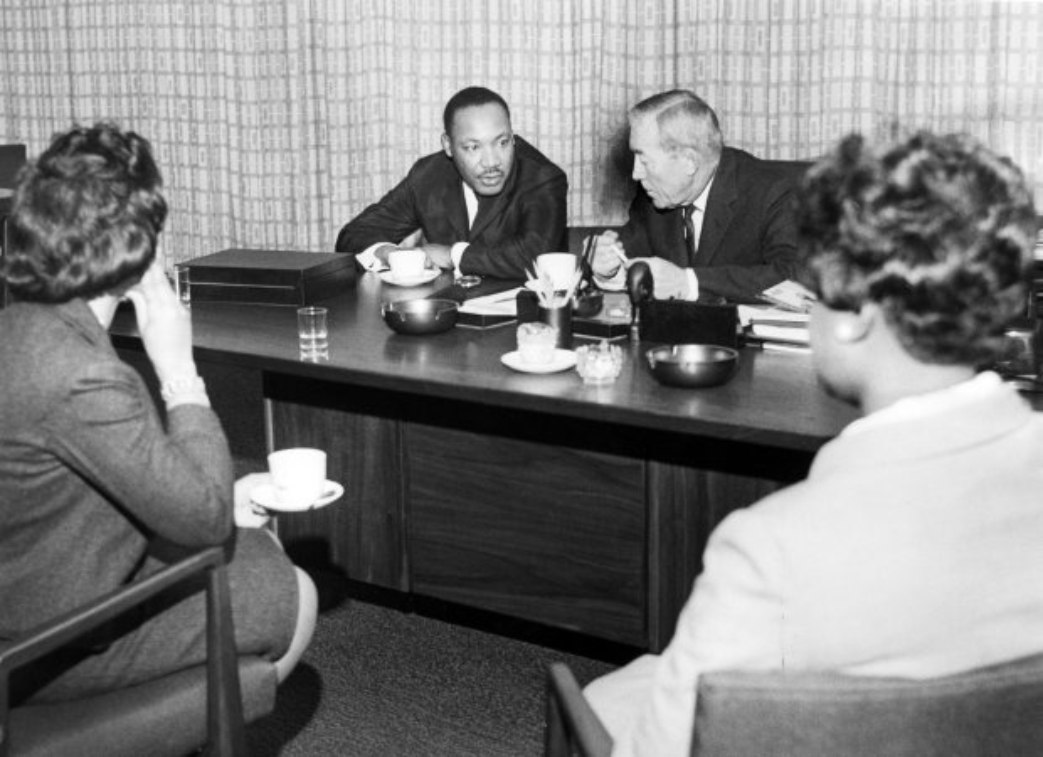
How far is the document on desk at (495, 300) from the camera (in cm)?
302.0
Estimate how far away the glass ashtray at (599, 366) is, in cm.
245.5
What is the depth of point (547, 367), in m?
2.546
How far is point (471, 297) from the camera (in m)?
3.275
